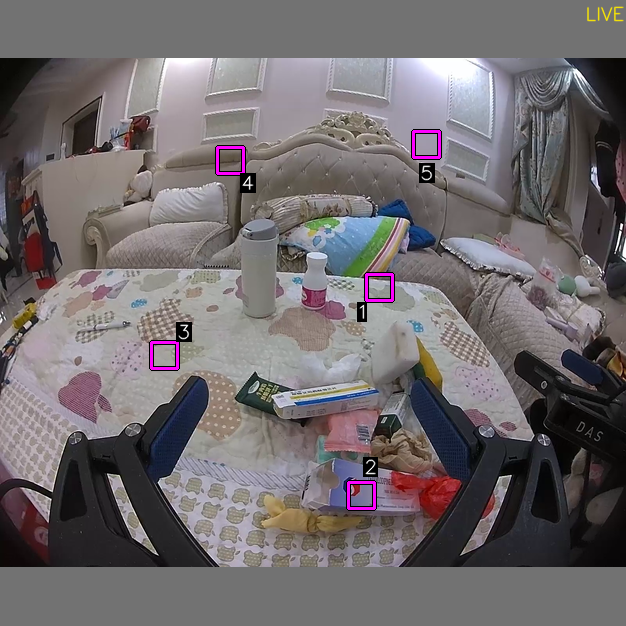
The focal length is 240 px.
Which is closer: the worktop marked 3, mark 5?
The worktop marked 3 is in front.

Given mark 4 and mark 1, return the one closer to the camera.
Mark 1 is nearer.

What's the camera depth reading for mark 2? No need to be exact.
That's 6 inches.

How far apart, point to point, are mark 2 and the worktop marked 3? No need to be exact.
13 inches

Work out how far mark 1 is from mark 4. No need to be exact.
Roughly 62 inches.

